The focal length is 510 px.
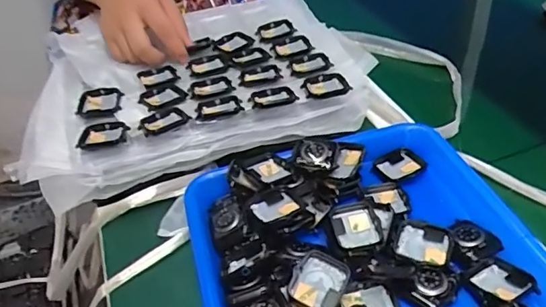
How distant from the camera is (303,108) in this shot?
524 millimetres

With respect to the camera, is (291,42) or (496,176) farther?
(291,42)

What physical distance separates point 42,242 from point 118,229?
0.78 metres

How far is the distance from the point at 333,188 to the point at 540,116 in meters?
0.47

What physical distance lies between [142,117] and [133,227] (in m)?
0.11

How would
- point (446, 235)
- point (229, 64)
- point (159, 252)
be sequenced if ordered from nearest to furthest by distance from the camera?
1. point (446, 235)
2. point (159, 252)
3. point (229, 64)

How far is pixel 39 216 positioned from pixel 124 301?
131.0cm

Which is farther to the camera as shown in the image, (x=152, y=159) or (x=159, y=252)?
(x=152, y=159)

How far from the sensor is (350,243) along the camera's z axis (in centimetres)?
40.7

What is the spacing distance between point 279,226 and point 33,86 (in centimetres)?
120.2

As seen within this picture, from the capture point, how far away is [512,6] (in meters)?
0.95

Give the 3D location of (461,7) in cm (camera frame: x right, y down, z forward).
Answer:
(36.8, -28.4, 99.7)

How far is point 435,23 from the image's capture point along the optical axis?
3.313ft

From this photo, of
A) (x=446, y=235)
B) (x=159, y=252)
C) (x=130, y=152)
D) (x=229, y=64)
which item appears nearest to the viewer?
(x=446, y=235)

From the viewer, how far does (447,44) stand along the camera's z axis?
1052 millimetres

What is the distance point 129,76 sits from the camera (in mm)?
578

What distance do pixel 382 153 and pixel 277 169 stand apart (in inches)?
4.18

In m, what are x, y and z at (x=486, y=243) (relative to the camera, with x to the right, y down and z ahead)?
(0.165, 0.069, 0.394)

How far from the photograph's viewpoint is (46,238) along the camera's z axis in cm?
118.0

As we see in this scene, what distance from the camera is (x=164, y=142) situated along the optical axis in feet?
1.67

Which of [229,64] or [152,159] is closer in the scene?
[152,159]

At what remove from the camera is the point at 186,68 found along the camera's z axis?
23.58 inches

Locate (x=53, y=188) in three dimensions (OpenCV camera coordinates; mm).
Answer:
(-203, 32, 473)
